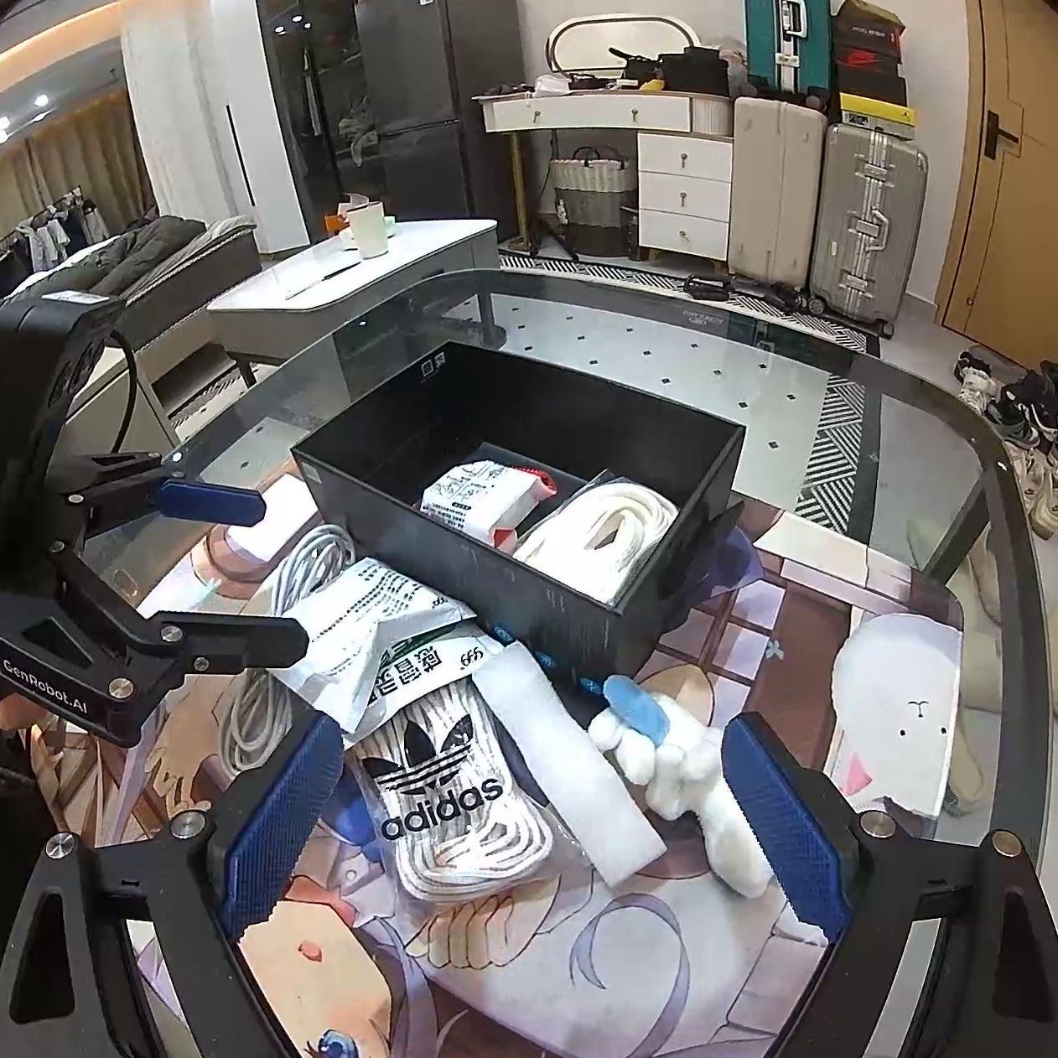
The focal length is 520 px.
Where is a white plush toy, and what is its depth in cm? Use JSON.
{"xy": [678, 774], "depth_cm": 16.2}
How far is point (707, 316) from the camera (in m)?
0.459
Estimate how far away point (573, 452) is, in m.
0.282
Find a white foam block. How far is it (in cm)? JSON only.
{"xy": [567, 766], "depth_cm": 16.0}
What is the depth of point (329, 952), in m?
0.150
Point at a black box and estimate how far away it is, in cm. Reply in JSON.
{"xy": [464, 402], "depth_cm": 30.3}
